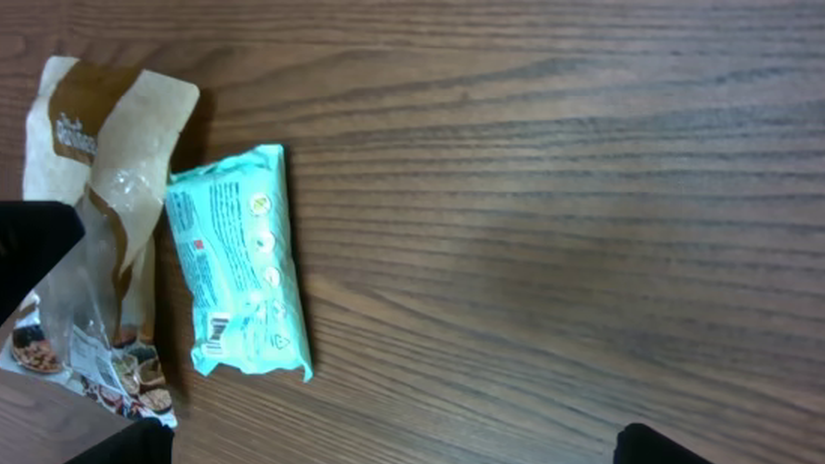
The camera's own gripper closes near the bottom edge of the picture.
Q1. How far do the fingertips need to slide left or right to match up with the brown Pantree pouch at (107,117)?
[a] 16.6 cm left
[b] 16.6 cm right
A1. [a] 16.6 cm left

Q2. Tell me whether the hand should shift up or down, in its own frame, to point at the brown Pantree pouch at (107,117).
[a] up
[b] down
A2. [a] up

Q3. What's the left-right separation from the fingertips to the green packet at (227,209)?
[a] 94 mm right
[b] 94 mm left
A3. [b] 94 mm left

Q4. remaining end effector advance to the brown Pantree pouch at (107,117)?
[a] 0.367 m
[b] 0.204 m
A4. [b] 0.204 m

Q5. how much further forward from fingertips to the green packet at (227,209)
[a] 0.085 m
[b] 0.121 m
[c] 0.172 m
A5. [c] 0.172 m

